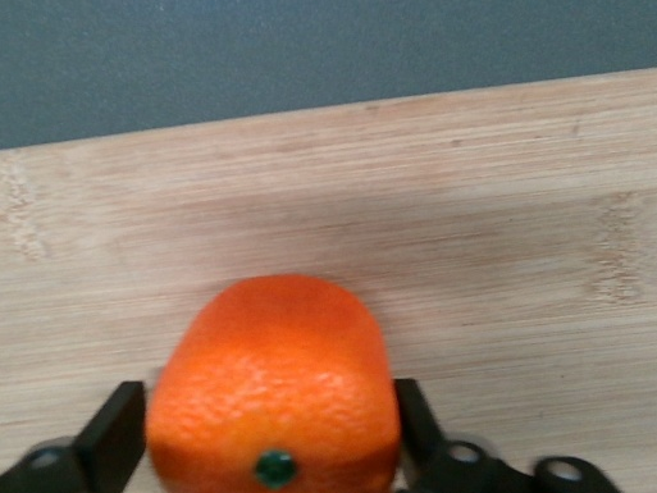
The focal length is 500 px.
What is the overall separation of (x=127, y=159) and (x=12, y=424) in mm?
104

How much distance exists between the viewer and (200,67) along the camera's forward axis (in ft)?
0.499

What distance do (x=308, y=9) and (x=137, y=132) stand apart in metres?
0.067

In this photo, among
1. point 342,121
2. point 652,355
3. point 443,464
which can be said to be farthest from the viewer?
point 652,355

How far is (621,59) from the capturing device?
15.8 centimetres

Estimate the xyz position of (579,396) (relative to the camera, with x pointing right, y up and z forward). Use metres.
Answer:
(0.085, -0.051, 0.173)

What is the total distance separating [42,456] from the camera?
10.6 cm

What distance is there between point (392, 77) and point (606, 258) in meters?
0.088

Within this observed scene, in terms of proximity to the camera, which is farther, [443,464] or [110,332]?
[110,332]

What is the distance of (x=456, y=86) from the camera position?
158 millimetres

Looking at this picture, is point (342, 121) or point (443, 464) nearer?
point (443, 464)

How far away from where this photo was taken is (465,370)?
169 mm

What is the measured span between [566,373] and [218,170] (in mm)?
132

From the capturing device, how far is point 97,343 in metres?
0.161

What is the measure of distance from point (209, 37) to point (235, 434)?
11.5 centimetres

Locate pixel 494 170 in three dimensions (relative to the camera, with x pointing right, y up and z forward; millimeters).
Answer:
(50, 23, 151)

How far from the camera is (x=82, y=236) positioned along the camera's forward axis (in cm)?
15.1

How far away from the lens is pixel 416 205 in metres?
0.153

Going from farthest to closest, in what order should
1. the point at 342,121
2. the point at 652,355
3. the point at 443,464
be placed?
the point at 652,355
the point at 342,121
the point at 443,464

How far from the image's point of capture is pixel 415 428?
0.412 feet

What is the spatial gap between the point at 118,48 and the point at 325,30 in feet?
0.214

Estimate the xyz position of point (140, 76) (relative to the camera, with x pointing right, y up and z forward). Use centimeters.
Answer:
(-6.0, 5.4, 15.2)
